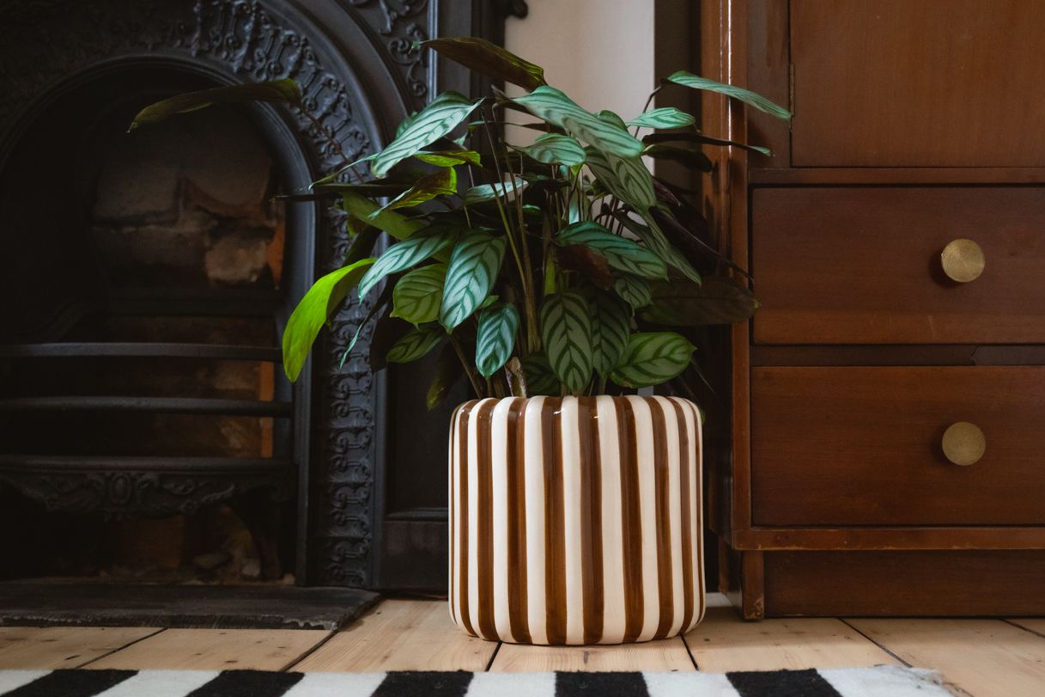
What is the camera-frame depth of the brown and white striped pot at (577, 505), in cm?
81.2
